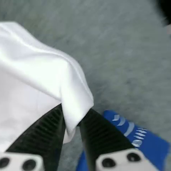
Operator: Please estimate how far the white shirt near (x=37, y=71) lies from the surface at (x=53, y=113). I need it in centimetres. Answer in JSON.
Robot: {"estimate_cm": 4.5}
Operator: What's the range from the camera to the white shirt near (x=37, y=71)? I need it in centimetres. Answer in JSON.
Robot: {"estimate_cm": 14.1}
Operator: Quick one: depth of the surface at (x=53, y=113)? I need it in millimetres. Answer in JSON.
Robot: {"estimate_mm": 116}
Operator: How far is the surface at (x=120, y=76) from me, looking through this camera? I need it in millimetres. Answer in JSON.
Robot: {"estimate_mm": 309}
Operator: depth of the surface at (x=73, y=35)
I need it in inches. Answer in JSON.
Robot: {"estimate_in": 10.9}
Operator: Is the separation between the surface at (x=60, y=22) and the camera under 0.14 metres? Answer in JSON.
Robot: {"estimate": false}
